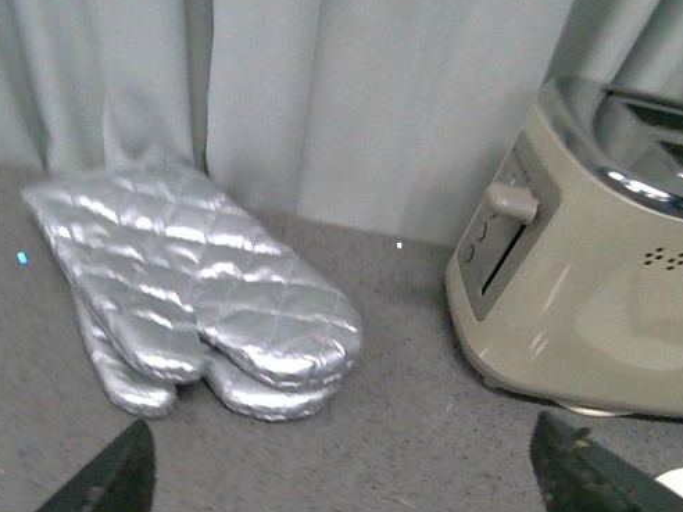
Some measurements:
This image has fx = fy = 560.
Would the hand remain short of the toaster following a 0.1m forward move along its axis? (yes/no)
yes
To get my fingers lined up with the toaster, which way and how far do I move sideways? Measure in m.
Looks like 0.167m right.
